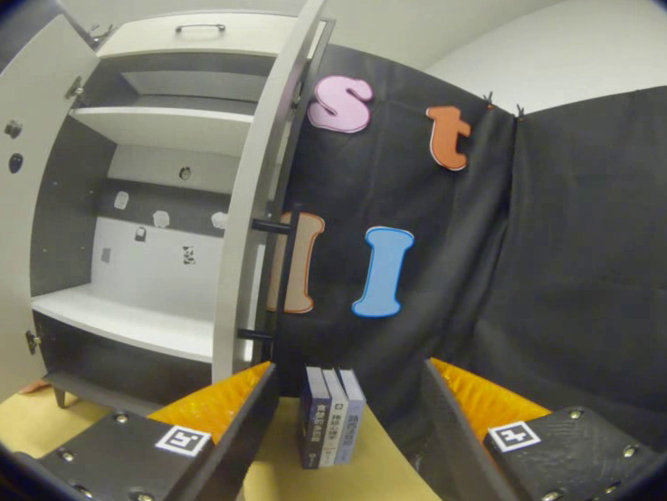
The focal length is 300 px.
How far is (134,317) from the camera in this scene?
49.0 cm

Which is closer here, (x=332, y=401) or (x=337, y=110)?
(x=332, y=401)

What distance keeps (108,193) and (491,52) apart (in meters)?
1.822

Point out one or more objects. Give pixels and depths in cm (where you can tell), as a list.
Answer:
- cabinet (164, 31)
- upright books (329, 417): 49.9 cm

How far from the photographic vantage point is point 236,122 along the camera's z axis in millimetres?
423

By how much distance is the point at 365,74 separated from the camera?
0.785 m

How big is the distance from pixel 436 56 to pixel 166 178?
1896 millimetres

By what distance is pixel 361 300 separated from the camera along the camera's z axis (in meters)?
0.858

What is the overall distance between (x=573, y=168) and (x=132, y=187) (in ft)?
4.027

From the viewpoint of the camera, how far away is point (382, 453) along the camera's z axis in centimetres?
63.3

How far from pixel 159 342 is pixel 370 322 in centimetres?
63.3

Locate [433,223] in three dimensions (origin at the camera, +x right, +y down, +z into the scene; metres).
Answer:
(0.307, -0.094, 0.844)

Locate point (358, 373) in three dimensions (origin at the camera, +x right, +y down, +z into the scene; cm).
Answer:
(8.1, 46.9, 89.1)

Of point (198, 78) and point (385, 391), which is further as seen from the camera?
point (385, 391)

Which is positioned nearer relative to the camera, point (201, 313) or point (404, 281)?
point (201, 313)

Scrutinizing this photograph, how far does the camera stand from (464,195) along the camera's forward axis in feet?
2.732

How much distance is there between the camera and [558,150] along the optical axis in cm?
63.6

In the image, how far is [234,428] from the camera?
83mm
